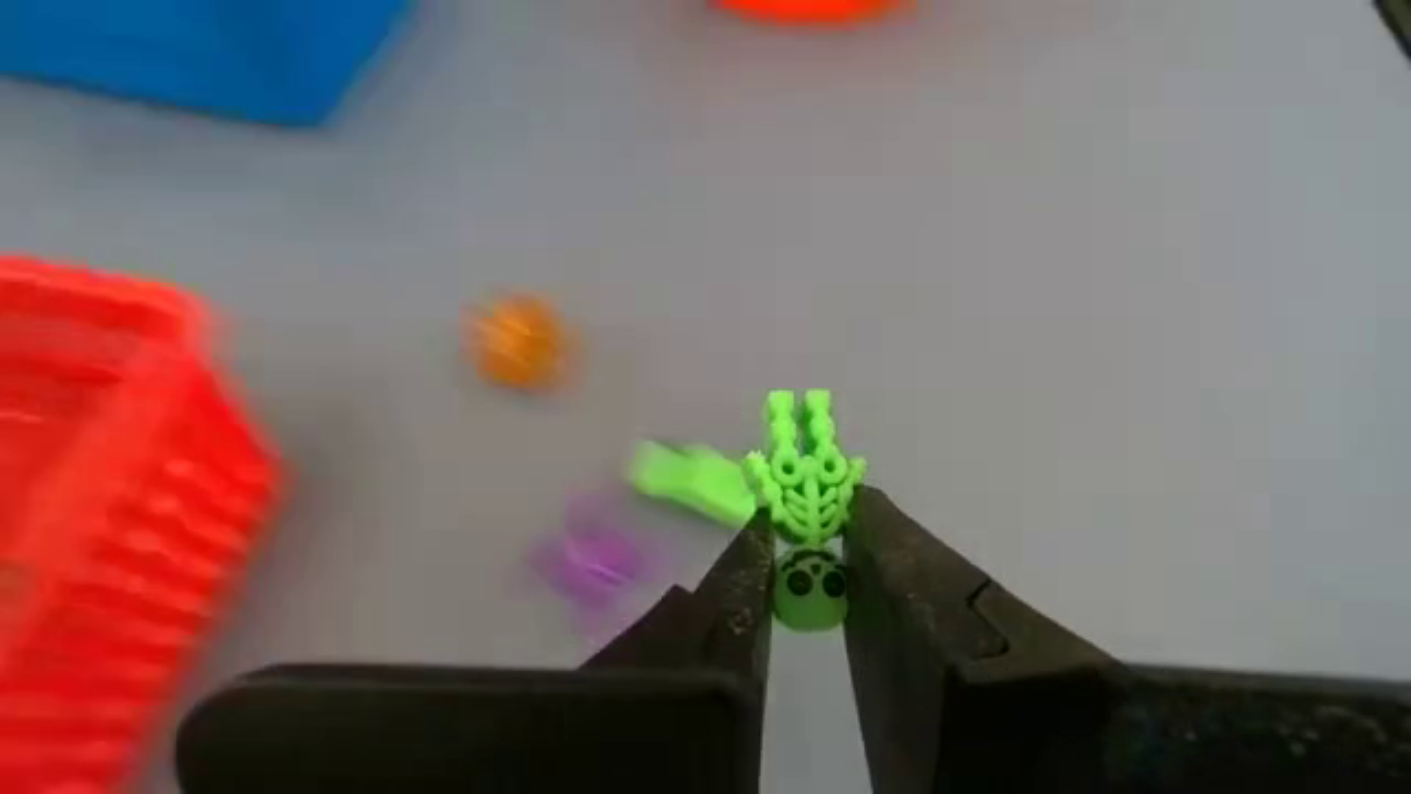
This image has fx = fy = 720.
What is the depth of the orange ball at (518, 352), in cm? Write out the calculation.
Physical size ≈ 2.4 cm
Endpoints: (518, 296), (518, 387)
Size in the image = 387 - 296 = 91 px
Depth = focal length × physical size / size in the image = 720 × 2.4 / 91 = 19.0 cm
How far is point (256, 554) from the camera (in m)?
0.166
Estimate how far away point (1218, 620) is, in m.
0.159
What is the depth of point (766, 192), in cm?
21.8
